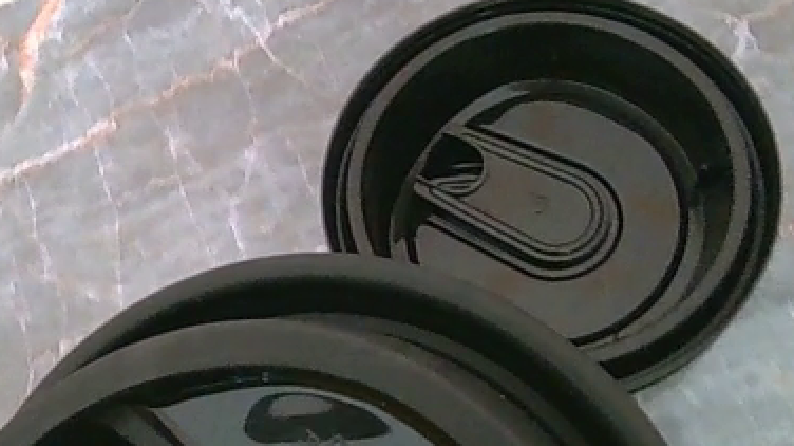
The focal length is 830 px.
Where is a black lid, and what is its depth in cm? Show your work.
Pixel: (556, 149)
Edges: (370, 71), (765, 258)
Apparent size = √((765 − 370)² + (258 − 71)²) = 437 px
Real size ≈ 8.7 cm
Depth = focal length × real size / apparent size = 830 × 8.7 / 437 = 16.5 cm
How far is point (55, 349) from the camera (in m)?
0.23
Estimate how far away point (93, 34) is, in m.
0.26
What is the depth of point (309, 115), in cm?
22.6
